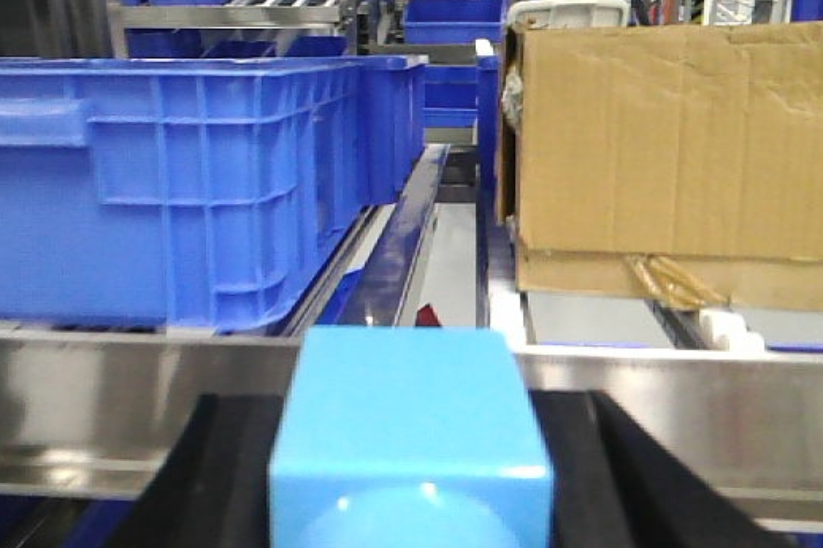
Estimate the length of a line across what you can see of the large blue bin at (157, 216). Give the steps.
Physical span ~ 16.4 cm
Opposite edges: (156, 64), (158, 323)
Span in the image = sqrt((158 - 156)**2 + (323 - 64)**2) = 259 px
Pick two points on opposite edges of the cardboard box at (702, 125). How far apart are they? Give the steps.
Physical span ~ 17.5 cm
Opposite edges: (702, 27), (702, 284)
Span in the image = 284 - 27 = 257 px
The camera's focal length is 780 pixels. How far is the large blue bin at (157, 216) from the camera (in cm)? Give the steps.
Distance from the camera = focal length * physical span / span in the image = 780 * 16.4 / 259 = 49.4 cm
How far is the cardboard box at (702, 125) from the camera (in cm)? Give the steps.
Distance from the camera = focal length * physical span / span in the image = 780 * 17.5 / 257 = 53.1 cm
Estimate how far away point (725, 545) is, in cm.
7.7
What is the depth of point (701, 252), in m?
0.548
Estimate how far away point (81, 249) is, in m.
0.492
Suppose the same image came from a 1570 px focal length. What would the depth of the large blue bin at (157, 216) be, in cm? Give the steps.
Distance from the camera = focal length * physical span / span in the image = 1570 * 16.4 / 259 = 99.4 cm
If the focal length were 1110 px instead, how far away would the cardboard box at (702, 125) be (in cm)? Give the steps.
Distance from the camera = focal length * physical span / span in the image = 1110 * 17.5 / 257 = 75.6 cm
